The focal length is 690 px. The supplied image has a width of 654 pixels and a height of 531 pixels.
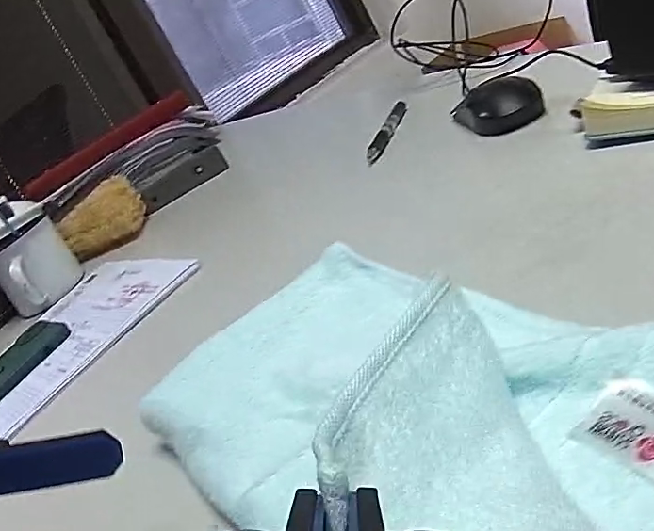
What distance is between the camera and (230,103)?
163.9 centimetres

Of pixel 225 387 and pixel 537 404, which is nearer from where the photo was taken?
pixel 537 404

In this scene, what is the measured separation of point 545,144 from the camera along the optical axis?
1.577 ft

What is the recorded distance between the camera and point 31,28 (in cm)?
131.8

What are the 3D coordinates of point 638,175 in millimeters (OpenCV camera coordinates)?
(180, -56, 382)

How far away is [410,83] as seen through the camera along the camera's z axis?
813 millimetres

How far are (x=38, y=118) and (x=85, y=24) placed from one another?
235mm

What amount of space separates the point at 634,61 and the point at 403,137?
262mm

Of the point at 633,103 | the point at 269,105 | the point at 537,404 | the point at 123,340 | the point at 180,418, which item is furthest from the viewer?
the point at 269,105

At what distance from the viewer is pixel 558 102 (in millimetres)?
545

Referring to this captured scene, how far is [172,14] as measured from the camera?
1562 mm

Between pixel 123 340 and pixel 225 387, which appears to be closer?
pixel 225 387

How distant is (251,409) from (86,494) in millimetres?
124

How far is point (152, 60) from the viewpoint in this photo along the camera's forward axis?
148.5 cm

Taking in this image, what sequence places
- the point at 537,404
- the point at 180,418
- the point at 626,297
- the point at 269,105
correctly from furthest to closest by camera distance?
the point at 269,105, the point at 180,418, the point at 626,297, the point at 537,404

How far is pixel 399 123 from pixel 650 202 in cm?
36.6

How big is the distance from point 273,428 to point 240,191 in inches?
18.64

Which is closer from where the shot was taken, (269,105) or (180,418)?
(180,418)

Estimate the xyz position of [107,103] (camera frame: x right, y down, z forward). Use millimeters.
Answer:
(-469, -357, 1448)

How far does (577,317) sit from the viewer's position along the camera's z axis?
299 mm

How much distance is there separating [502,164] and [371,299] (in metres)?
0.186

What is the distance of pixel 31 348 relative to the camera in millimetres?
602

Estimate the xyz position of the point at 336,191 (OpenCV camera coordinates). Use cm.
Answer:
(0.8, -6.2, 59.3)
